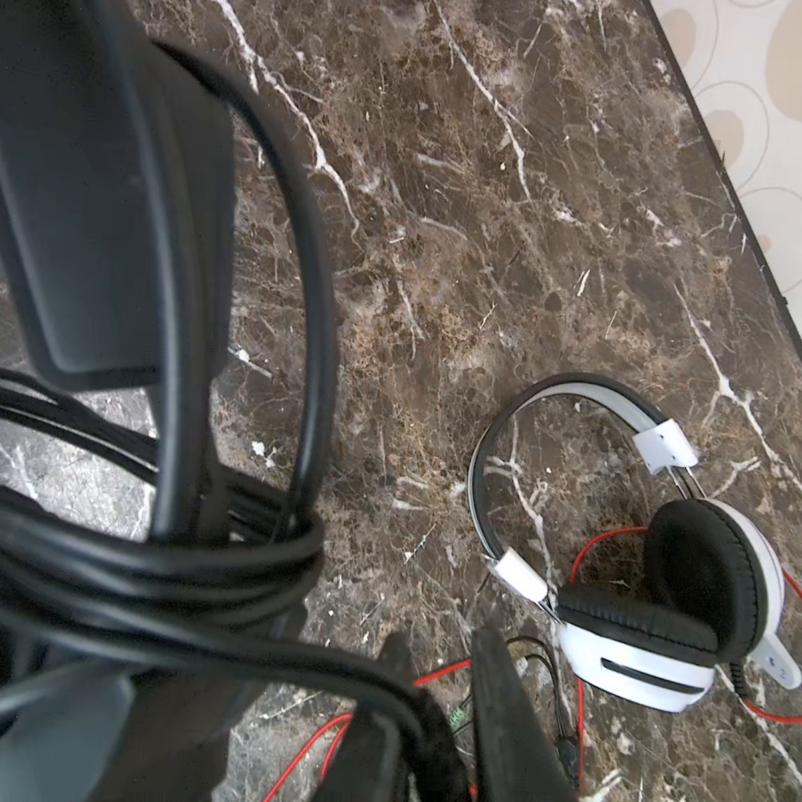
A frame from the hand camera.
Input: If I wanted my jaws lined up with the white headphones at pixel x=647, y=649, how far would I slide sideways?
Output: Right 12.0 cm.
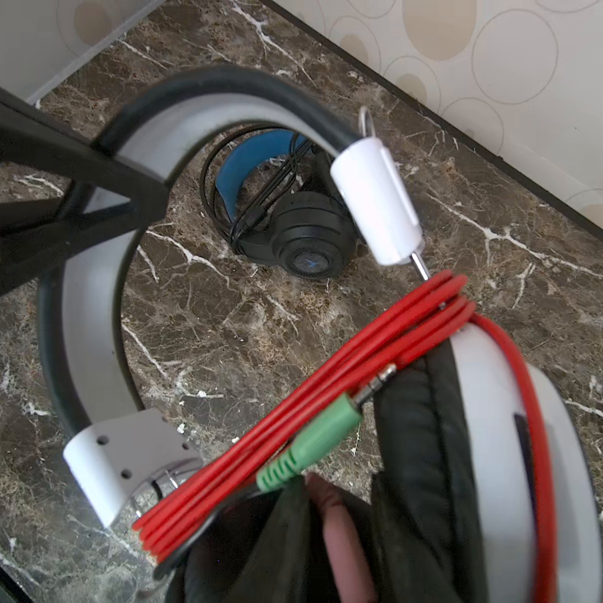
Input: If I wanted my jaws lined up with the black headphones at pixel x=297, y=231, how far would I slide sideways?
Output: Left 4.1 cm.
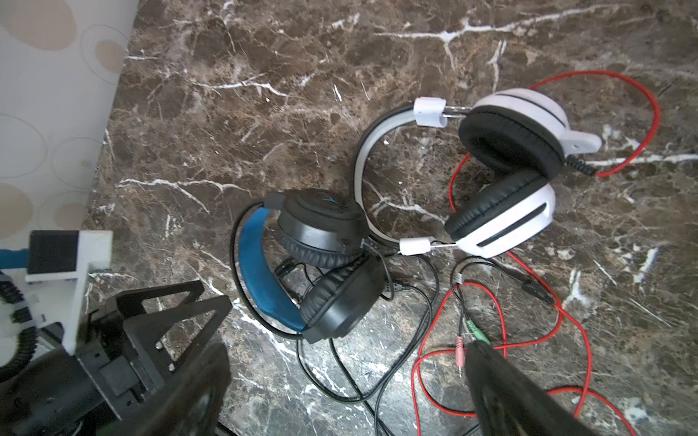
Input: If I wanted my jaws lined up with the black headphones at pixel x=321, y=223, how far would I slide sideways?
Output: Left 2.3 cm.
